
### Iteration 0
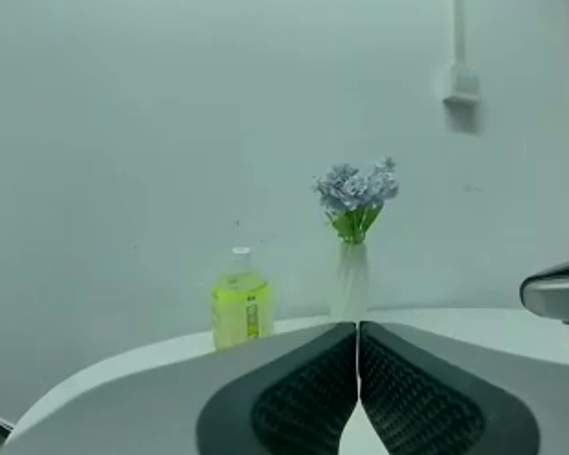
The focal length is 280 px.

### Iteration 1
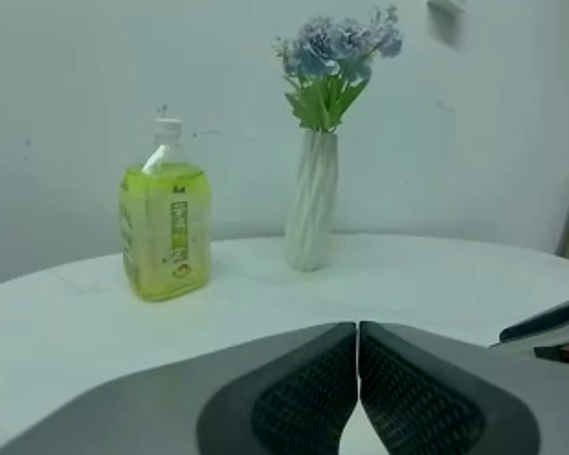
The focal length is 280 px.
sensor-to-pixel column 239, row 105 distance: 467 millimetres.
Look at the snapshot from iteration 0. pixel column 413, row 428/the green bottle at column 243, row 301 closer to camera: Pixel column 413, row 428.
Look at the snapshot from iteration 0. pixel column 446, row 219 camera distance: 628 millimetres.
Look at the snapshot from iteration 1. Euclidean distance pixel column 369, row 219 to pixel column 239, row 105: 364 millimetres.
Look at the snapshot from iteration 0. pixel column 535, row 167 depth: 586 millimetres.
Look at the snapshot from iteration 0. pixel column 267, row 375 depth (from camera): 73 millimetres.
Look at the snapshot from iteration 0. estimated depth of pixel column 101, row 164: 638 millimetres.
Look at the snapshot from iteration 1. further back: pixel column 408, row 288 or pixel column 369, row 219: Pixel column 369, row 219.
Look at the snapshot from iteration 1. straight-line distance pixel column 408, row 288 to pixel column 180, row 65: 522 millimetres.
